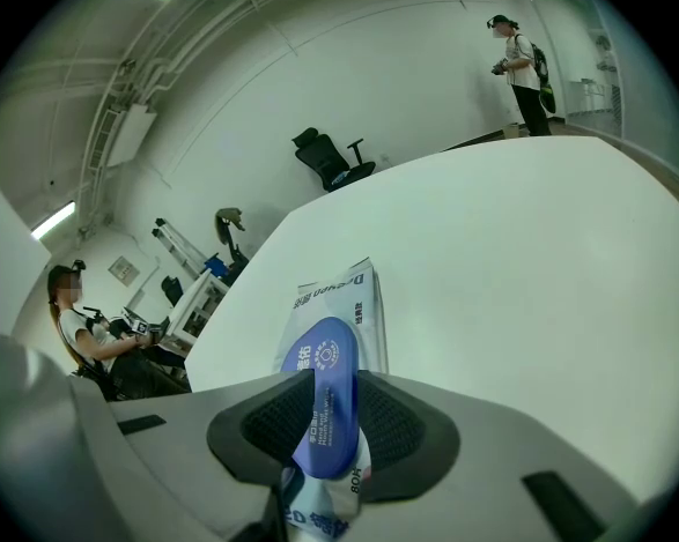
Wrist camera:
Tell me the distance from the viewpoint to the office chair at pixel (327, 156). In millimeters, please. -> 1900
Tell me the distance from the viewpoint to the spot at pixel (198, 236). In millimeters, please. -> 2430
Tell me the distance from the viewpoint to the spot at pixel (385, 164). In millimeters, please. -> 2119
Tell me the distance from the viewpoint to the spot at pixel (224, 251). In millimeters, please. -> 2657
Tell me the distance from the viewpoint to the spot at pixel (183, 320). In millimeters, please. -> 859
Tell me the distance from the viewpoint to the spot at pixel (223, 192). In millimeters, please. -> 2103
